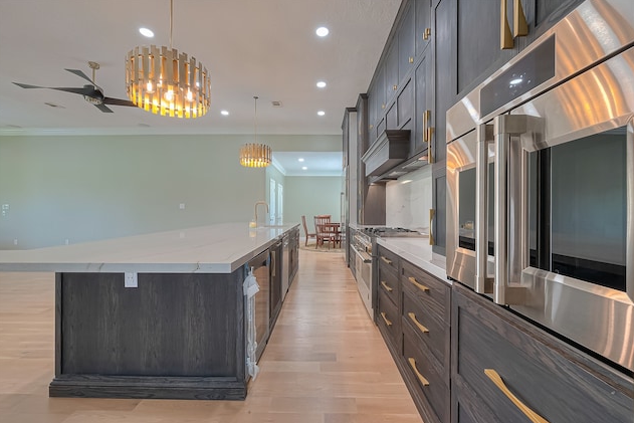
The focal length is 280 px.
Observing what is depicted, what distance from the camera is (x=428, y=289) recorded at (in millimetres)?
1286

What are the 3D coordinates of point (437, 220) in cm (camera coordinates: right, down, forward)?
(64, 5, 151)

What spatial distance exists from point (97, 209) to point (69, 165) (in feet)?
3.98

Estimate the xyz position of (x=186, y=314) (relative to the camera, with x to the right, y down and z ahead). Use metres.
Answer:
(-0.72, 0.57, 1.56)

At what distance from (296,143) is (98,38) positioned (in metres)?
4.11

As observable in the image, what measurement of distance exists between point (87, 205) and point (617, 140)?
850 centimetres

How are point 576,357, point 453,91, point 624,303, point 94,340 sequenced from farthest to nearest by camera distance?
point 94,340 > point 453,91 > point 576,357 > point 624,303

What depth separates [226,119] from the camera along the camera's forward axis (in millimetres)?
5793

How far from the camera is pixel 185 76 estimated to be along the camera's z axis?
6.80ft

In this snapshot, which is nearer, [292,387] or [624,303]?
[624,303]

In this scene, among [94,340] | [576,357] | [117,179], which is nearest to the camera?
[576,357]

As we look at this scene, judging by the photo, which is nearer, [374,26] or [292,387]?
[292,387]

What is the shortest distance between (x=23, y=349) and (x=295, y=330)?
80.3 inches

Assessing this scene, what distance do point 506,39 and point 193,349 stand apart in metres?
1.92

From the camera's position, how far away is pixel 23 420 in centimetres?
142

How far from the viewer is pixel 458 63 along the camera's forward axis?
1258 mm

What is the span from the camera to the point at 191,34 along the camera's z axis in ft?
9.71

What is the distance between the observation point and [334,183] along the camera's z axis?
1118cm

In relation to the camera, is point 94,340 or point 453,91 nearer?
point 453,91

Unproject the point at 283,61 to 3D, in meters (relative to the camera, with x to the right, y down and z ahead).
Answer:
(-0.42, -1.87, 3.52)

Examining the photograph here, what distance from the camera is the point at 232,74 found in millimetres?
3879

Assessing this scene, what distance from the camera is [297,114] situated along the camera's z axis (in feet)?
17.9

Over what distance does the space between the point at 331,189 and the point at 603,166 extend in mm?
10695
